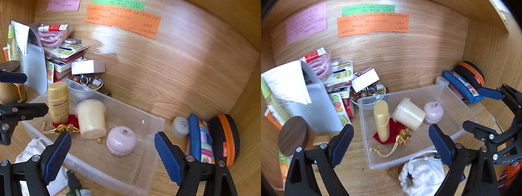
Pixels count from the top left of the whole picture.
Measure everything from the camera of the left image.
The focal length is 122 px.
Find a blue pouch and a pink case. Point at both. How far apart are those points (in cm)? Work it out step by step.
Blue pouch: at (199, 140), depth ~ 22.5 cm
Pink case: at (121, 140), depth ~ 22.0 cm
Offset across the image ~ 19.0 cm
Depth offset = 22.5 - 22.0 = 0.5 cm
Straight-line distance = sqrt(offset across the image**2 + depth offset**2) = sqrt(19.0**2 + 0.5**2) = 19.0 cm
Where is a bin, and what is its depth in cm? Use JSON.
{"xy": [151, 122], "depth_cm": 24.8}
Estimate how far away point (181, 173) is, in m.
0.056
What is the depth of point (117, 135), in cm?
22.5
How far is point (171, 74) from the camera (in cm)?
28.6
